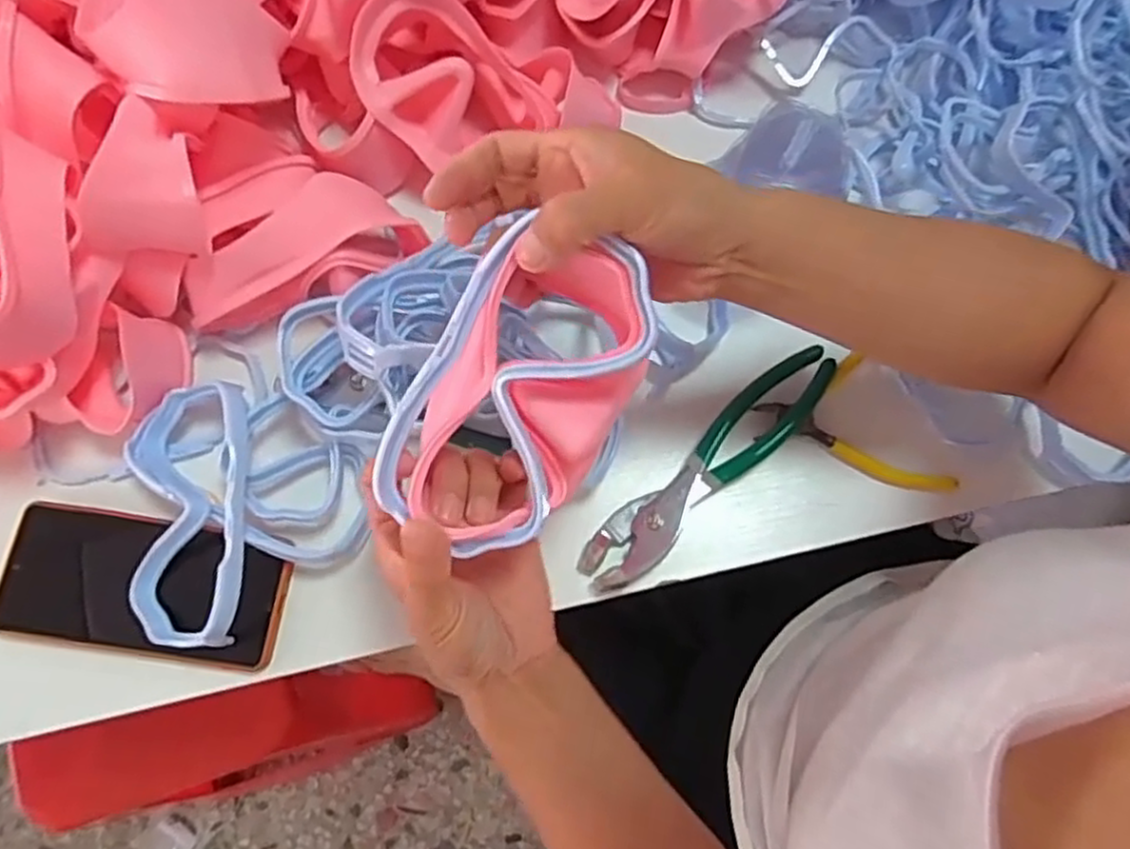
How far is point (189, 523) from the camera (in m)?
0.400
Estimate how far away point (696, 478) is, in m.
0.441
